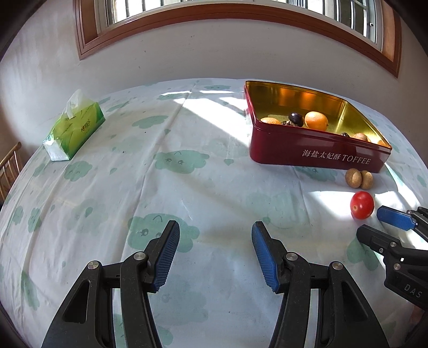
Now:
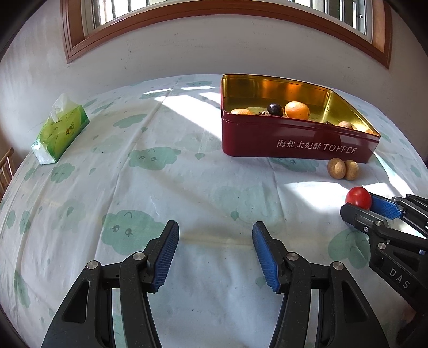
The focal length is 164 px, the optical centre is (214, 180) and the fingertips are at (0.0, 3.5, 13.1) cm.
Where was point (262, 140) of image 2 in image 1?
[288, 149]
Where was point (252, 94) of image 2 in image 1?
[270, 101]
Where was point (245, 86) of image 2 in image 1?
[263, 93]
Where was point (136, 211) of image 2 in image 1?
[167, 215]
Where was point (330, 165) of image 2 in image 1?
[348, 175]
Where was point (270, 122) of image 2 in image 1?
[295, 132]
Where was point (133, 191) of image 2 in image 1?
[161, 194]
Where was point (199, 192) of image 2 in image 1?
[231, 198]
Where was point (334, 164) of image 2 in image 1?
[351, 174]
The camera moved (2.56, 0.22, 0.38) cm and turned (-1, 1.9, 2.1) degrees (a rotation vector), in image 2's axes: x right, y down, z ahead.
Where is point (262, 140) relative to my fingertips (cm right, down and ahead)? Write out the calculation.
Same point in image 1: (288, 149)
Lens distortion: too large to triangulate
Estimated depth ≈ 16.4 cm
Right of the camera ≈ 5.0 cm
Down from the camera ≈ -4.2 cm
Offset = (right, down, depth) - fingertips = (5.0, -4.2, 16.4) - (0.0, 3.5, 13.1) = (5.0, -7.7, 3.3) cm
Would closing now pinch that exact spot? no
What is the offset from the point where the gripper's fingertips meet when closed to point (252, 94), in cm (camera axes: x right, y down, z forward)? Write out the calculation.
Same point in image 1: (270, 101)
Lens distortion: too large to triangulate
Estimated depth ≈ 28.5 cm
Right of the camera ≈ 7.4 cm
Down from the camera ≈ -16.9 cm
Offset = (right, down, depth) - fingertips = (7.4, -16.9, 28.5) - (0.0, 3.5, 13.1) = (7.4, -20.4, 15.4) cm
Would closing now pinch that exact spot? no
